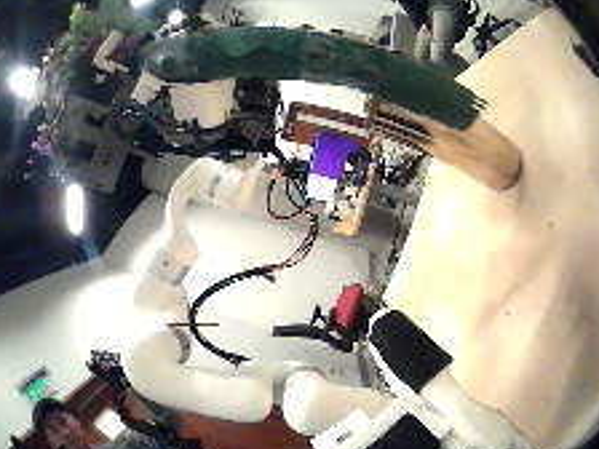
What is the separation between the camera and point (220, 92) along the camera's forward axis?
0.145m

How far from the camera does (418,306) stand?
39.8cm

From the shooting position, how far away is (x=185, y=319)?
0.314m

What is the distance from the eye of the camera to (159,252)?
304 mm

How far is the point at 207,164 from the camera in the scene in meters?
0.422

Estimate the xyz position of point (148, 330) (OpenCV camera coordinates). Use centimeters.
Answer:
(-25.0, 17.3, 25.7)

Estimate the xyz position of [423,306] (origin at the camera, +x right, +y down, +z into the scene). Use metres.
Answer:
(0.266, 0.163, 0.377)

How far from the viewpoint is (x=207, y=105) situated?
0.148 m

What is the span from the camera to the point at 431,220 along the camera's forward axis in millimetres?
458

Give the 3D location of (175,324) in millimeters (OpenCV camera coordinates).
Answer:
(-211, 170, 285)

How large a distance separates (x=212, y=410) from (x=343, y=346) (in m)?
1.519

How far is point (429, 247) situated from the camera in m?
0.438

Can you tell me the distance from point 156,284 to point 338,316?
4.832 feet

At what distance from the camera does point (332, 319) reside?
149.1 centimetres
